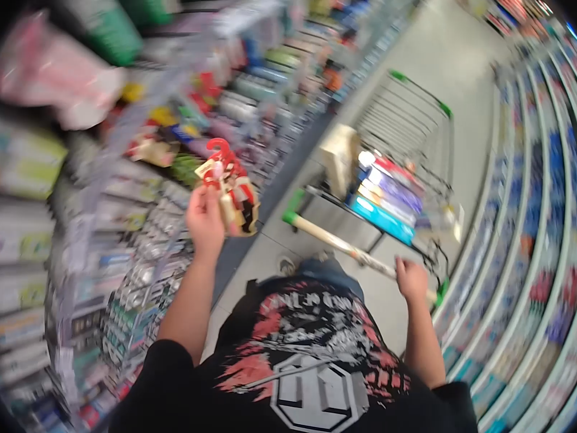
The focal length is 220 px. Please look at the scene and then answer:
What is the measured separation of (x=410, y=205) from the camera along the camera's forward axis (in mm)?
588

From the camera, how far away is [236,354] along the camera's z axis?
225 mm

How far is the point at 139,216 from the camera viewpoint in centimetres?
44.0

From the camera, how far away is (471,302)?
3.199 ft

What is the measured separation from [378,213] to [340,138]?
23.6 centimetres

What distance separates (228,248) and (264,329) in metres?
0.802

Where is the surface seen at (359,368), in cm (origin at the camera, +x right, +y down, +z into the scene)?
(8.7, 18.8, 21.7)

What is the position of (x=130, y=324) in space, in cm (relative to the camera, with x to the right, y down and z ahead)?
(-49.0, 32.4, 49.5)

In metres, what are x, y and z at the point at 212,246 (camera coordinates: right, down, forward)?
(-0.138, 0.053, 0.385)

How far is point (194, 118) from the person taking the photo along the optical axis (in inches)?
14.89

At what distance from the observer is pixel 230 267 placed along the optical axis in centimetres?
121.1

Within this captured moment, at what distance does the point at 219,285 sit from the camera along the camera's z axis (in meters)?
1.246

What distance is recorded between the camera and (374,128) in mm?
995

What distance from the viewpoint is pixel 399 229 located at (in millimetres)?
590
